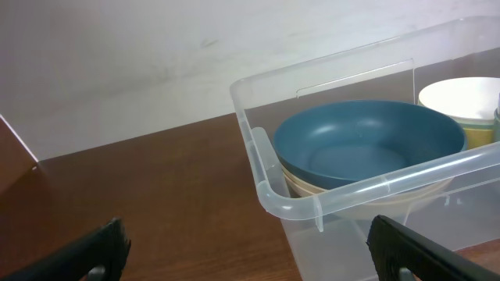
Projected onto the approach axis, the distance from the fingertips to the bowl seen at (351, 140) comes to 26.0 cm.
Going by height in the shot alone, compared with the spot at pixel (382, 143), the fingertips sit lower.
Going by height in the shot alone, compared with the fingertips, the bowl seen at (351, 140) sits higher.
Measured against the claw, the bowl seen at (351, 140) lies right.
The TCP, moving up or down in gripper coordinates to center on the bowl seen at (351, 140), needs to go 8.9 cm down.
